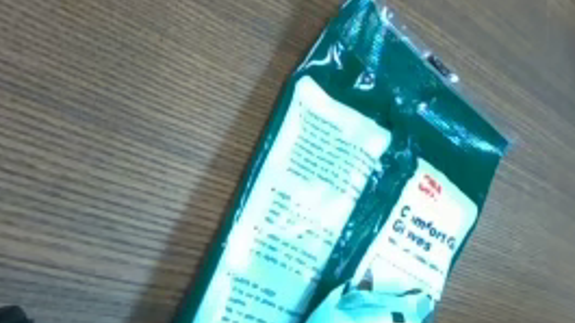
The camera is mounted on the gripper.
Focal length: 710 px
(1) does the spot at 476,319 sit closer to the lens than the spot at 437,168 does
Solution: no
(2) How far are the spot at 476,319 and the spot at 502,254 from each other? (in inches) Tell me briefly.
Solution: Around 1.5 inches.
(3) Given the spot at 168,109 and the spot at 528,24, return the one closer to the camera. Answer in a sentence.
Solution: The spot at 168,109 is nearer the lens.
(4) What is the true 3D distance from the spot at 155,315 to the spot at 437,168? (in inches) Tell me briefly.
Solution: About 5.3 inches apart.
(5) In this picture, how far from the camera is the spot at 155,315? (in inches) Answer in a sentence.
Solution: It's roughly 10.2 inches from the lens.
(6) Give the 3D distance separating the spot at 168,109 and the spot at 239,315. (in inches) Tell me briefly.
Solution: Somewhere around 3.1 inches.
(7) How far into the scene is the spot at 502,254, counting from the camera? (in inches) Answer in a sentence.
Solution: The spot at 502,254 sits about 15.1 inches away.
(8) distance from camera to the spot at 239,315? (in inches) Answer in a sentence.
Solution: It's about 10.5 inches away.
